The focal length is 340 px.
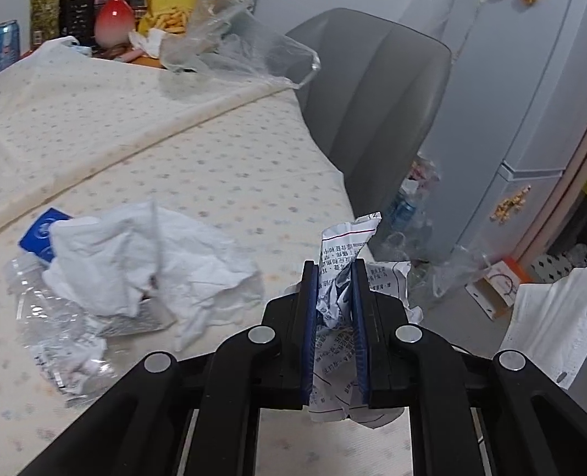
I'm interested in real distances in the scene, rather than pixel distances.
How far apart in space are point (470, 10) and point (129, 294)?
49.78 inches

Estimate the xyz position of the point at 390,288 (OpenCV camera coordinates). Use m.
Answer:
(0.038, 0.021, 0.130)

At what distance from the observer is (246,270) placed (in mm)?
213

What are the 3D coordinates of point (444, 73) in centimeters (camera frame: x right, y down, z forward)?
(30.8, -33.4, 58.4)

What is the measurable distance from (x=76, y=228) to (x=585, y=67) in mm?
1230

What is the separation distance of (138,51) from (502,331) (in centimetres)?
152.9

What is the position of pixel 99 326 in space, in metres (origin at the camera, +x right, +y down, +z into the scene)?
(-0.122, 0.059, 0.183)

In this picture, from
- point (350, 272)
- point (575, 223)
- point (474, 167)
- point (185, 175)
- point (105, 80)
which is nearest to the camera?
point (350, 272)

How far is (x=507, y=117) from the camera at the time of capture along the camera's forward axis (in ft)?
2.801

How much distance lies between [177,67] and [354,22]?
53.5cm

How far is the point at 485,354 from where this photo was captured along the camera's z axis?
107.0cm

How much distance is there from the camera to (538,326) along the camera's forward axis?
0.198m

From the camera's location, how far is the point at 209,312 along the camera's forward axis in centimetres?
22.2

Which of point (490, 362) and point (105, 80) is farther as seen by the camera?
point (105, 80)

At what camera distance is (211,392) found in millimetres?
67

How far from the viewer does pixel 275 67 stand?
0.552 metres

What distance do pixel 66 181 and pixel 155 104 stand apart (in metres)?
0.221

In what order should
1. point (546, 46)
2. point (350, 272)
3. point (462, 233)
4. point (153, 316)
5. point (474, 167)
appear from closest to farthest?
point (350, 272)
point (153, 316)
point (546, 46)
point (474, 167)
point (462, 233)

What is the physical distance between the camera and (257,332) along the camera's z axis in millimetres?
85

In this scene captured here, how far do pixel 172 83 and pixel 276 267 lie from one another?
40.1 centimetres

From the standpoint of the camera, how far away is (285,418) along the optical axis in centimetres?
19.7

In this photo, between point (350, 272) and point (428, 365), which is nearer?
point (428, 365)

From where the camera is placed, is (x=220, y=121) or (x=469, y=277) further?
(x=469, y=277)
